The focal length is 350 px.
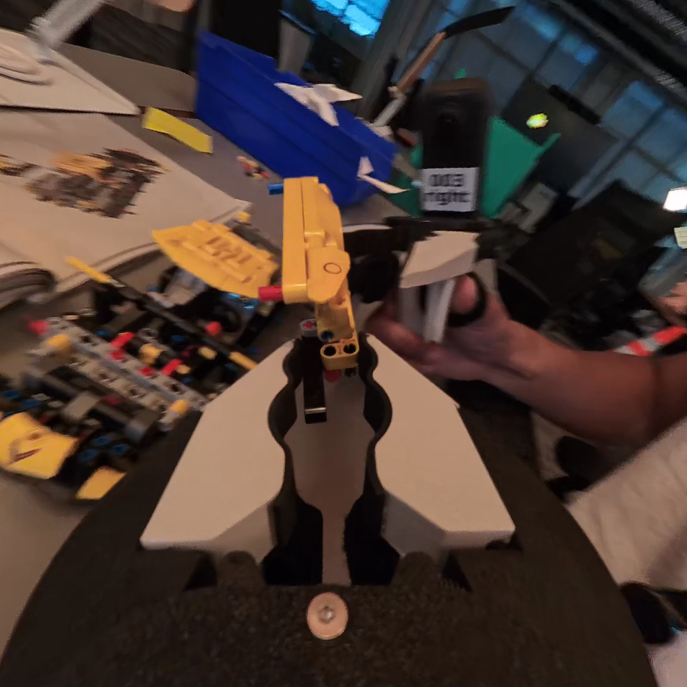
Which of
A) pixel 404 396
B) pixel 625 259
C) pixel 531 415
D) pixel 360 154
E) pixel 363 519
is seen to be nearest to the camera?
pixel 404 396

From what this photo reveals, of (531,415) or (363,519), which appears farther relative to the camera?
(531,415)

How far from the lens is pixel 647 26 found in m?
4.32

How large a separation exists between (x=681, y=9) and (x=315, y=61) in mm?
4021

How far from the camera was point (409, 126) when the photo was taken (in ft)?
10.45

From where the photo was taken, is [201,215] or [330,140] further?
[330,140]

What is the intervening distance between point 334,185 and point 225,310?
39.6 centimetres

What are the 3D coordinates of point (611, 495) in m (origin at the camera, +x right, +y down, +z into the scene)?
(0.237, 0.138, 0.306)

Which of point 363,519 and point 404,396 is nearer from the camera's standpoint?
point 404,396

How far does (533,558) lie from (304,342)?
99mm

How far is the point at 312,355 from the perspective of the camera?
0.450ft

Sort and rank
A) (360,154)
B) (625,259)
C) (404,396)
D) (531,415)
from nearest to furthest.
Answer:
(404,396) < (531,415) < (360,154) < (625,259)

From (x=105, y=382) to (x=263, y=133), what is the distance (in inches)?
19.70

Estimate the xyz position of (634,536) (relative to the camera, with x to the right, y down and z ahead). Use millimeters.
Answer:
(227, 154, 268)

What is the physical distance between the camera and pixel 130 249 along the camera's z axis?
0.27 m

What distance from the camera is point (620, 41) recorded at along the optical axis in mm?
4823

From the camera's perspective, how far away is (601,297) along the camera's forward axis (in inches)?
131.79

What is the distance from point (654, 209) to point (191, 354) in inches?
56.04

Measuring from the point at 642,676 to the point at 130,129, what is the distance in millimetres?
568

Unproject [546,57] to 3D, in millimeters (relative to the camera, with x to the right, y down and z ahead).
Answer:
(2835, -3986, 5403)

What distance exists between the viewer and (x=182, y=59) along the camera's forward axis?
0.71m

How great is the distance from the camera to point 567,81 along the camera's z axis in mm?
5444

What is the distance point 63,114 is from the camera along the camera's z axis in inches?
14.66
